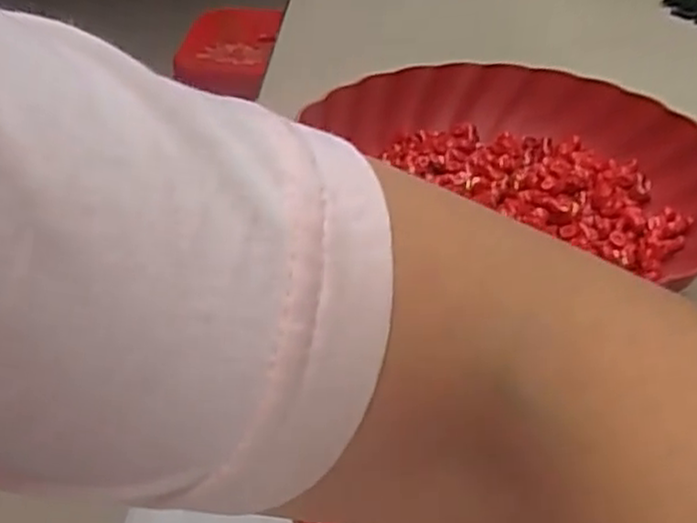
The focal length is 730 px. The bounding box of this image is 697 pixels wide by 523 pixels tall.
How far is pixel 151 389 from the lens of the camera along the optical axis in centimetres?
11.9

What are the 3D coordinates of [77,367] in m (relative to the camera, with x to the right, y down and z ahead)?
(-0.043, 0.017, 0.114)

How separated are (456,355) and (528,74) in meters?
0.416

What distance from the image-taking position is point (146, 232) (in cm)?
11.5

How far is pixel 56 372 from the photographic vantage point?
11.4 cm

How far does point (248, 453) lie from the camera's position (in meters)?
0.129

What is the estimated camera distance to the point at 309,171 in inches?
5.29

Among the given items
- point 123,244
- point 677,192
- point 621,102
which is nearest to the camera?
point 123,244

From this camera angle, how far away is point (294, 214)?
0.127 m

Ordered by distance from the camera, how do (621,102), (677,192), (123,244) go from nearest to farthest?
(123,244) < (677,192) < (621,102)

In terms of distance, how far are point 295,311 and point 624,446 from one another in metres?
0.065

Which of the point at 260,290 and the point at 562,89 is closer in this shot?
the point at 260,290

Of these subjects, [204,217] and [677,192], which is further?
[677,192]

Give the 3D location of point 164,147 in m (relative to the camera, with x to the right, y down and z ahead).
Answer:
(-0.030, -0.018, 0.121)

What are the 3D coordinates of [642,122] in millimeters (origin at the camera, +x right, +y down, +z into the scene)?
(182, -86, 473)

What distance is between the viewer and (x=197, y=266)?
119 mm

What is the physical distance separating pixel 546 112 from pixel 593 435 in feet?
1.330

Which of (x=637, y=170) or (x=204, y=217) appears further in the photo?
(x=637, y=170)

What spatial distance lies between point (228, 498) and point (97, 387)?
1.49 inches

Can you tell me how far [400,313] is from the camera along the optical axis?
0.131m

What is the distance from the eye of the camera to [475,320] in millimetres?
136
